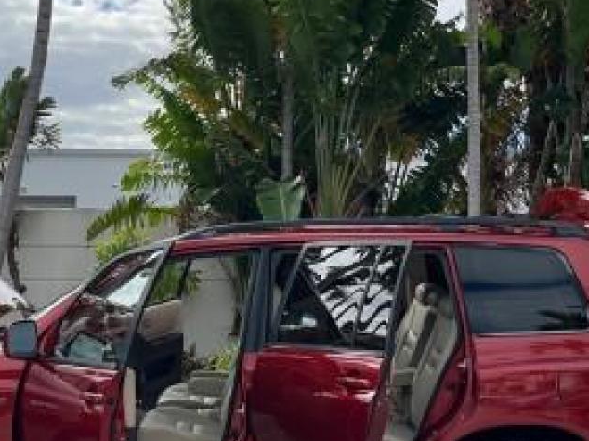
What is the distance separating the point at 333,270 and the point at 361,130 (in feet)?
21.9

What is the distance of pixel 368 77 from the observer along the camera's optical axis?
1202cm

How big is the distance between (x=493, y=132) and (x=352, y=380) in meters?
7.52

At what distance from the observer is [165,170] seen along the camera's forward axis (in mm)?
12783

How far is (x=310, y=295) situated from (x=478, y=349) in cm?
84

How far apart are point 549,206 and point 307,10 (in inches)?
208

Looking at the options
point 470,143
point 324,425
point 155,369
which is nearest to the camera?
point 324,425

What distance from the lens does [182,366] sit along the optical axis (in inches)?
289

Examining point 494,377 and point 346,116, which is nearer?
point 494,377

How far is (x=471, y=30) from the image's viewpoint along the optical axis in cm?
1035

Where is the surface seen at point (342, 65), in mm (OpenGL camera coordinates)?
(471, 1529, -11521)

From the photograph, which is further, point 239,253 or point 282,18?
point 282,18

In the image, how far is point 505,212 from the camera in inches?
505

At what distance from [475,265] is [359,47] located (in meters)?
6.36

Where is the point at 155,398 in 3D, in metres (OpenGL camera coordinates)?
(-0.77, -0.98, -6.50)

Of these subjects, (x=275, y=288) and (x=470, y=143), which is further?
(x=470, y=143)

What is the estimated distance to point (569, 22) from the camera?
11.4 meters

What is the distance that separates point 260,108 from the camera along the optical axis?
12328 millimetres

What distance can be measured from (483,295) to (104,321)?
72.0 inches

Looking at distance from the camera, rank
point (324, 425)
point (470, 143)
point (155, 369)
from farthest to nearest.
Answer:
point (470, 143) → point (155, 369) → point (324, 425)

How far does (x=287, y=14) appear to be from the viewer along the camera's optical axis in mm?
11180

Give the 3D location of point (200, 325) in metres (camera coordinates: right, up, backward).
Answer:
(-1.00, -1.10, -12.43)

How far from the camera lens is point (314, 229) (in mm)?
5767
